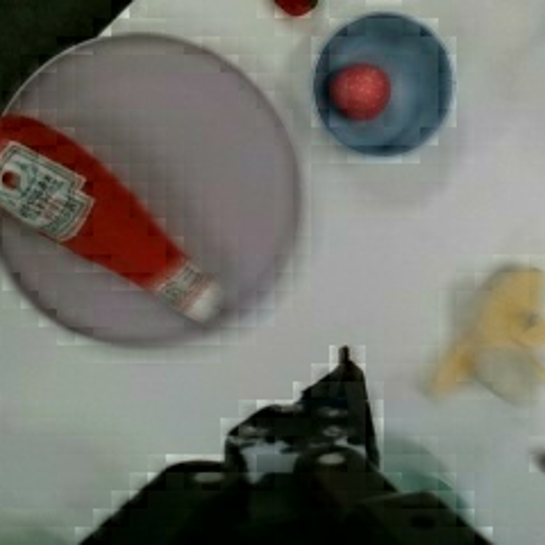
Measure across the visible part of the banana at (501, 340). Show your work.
Real size ≈ 6.7 cm
Edge pixels: (476, 325), (544, 366)
Apparent size = √((544 - 476)² + (366 - 325)²) = 79 px
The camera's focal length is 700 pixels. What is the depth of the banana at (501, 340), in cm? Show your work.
Depth = focal length · real size / apparent size = 700 · 6.7 / 79 = 59.4 cm
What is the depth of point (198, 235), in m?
0.591
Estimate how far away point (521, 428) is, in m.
0.591
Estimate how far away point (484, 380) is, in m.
0.591
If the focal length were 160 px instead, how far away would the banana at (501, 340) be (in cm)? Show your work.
Depth = focal length · real size / apparent size = 160 · 6.7 / 79 = 13.6 cm
